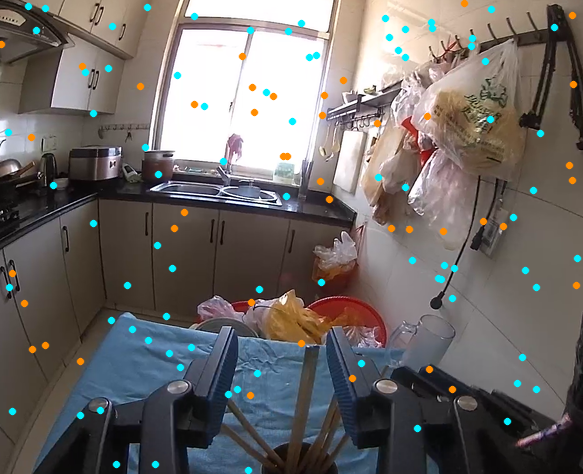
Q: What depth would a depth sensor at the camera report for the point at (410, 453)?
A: 0.05 m.
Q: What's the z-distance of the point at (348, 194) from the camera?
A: The depth is 1.62 m.
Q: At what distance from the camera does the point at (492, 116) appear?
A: The point at (492, 116) sits about 0.40 m away.
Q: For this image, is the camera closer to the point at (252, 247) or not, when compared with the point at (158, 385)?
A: no
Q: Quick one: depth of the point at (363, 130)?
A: 1.45 m or so.
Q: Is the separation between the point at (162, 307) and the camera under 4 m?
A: yes
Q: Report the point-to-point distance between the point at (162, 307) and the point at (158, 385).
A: Roughly 1.30 m.
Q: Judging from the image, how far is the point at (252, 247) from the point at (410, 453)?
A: Best guess: 1.43 m.
